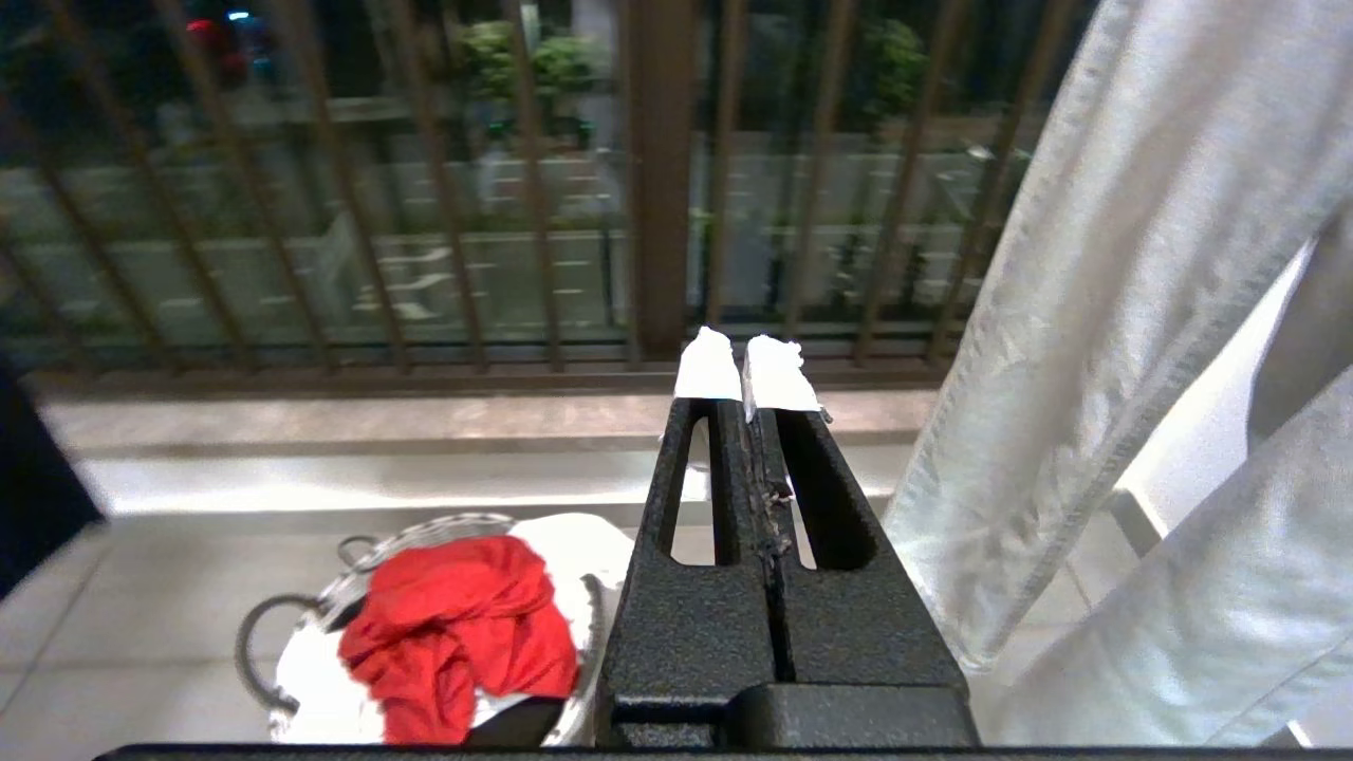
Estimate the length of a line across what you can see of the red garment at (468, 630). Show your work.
Real span ≈ 21.6 cm
Edges: (357, 679), (552, 595)
Apparent span = √((552 - 357)² + (679 - 595)²) = 212 px
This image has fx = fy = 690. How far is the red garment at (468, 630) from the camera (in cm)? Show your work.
Depth = focal length · real span / apparent span = 690 · 21.6 / 212 = 70.3 cm
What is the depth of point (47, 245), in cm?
97.5
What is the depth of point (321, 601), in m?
0.83
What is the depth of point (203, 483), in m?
1.19
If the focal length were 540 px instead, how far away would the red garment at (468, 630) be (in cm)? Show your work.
Depth = focal length · real span / apparent span = 540 · 21.6 / 212 = 55.0 cm
